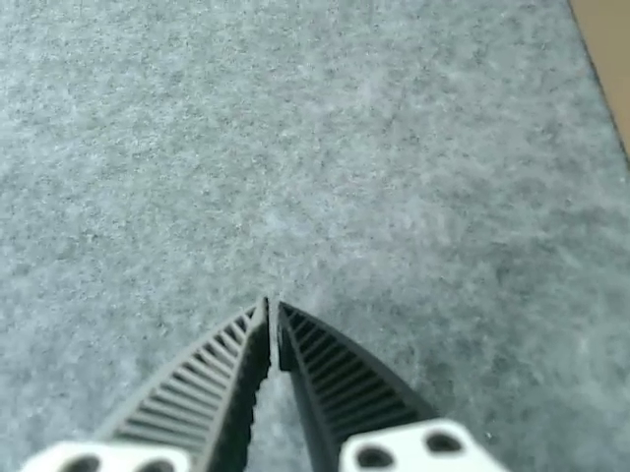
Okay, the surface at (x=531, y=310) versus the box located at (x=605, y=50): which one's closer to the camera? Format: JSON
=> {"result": "surface at (x=531, y=310)"}
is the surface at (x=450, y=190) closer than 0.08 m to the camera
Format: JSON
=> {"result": false}
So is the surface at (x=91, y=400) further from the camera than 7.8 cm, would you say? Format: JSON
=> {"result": true}
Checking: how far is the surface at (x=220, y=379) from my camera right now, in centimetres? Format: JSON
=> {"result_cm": 9.4}
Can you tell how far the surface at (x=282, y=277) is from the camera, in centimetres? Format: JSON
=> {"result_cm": 17.3}
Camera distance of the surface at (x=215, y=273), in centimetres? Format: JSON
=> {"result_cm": 17.7}
